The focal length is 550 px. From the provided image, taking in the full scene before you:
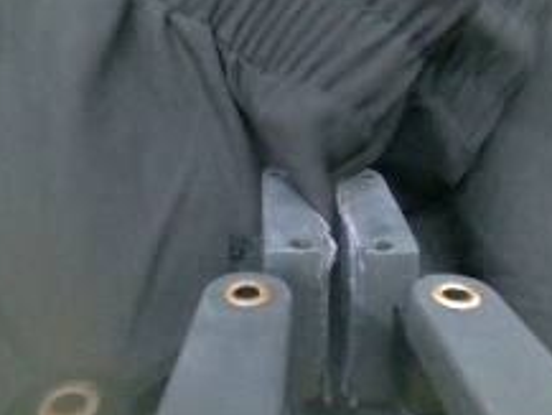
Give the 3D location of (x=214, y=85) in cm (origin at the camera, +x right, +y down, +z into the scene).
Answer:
(-1.6, -3.1, 14.0)

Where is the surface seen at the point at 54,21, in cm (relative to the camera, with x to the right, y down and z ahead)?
(-6.2, -5.2, 15.1)

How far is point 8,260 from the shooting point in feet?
0.453

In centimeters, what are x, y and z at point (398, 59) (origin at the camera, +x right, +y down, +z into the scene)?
(2.6, -3.2, 11.7)

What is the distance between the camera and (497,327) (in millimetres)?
65

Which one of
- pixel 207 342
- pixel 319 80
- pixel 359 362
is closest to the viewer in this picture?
pixel 207 342

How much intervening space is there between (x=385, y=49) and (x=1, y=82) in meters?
0.106

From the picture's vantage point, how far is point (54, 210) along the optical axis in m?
0.138

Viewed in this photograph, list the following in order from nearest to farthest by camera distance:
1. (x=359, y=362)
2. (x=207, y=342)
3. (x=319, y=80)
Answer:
(x=207, y=342), (x=359, y=362), (x=319, y=80)

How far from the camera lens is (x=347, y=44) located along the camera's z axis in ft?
0.389

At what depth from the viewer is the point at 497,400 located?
0.176ft

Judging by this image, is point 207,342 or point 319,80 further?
point 319,80

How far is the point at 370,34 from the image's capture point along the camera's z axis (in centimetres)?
11.7

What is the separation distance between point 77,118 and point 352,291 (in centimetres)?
9.4

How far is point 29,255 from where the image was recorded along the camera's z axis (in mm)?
137

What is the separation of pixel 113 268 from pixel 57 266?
1.4 centimetres

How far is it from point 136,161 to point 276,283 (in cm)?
8.0

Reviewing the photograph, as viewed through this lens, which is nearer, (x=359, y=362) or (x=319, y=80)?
(x=359, y=362)

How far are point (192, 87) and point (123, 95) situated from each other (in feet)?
0.063

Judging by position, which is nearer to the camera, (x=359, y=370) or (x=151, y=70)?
(x=359, y=370)

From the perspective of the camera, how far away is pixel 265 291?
7.3cm

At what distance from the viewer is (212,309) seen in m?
0.069

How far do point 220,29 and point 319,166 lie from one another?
61mm
